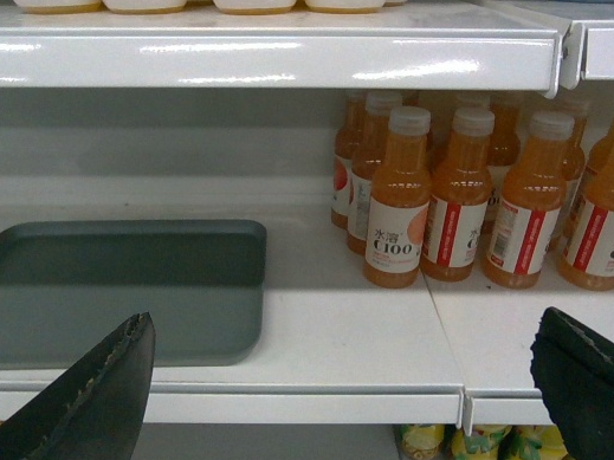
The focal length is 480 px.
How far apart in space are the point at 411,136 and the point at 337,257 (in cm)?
18.8

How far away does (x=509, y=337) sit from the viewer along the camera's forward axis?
48.0cm

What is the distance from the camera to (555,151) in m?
0.481

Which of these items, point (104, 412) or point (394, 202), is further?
point (394, 202)

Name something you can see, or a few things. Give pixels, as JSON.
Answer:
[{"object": "tray", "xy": [98, 289]}]

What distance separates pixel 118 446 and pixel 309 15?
0.302 m

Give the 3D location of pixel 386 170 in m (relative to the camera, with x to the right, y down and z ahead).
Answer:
(0.082, -0.062, 0.492)

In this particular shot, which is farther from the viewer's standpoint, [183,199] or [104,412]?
[183,199]

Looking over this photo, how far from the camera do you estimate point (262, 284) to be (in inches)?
20.64

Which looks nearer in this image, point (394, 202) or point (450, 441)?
point (394, 202)

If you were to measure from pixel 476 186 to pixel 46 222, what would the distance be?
21.44 inches

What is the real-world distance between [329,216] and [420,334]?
243mm

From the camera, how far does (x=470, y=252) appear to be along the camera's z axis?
53.9 cm

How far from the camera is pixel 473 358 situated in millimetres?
453

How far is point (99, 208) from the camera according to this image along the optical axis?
0.691 m

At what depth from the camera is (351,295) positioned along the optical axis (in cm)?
52.7

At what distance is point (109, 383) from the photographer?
0.258 feet

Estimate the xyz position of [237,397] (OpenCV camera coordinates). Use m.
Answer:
(-0.060, 0.144, 0.407)
